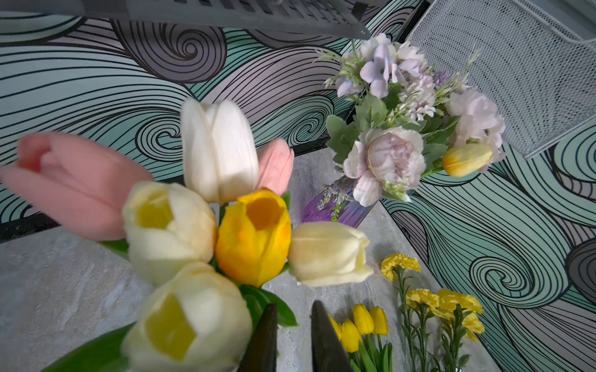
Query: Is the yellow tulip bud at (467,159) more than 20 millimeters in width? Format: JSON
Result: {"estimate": true}
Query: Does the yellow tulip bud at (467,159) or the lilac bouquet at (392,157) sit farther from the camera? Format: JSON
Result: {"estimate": "yellow tulip bud"}
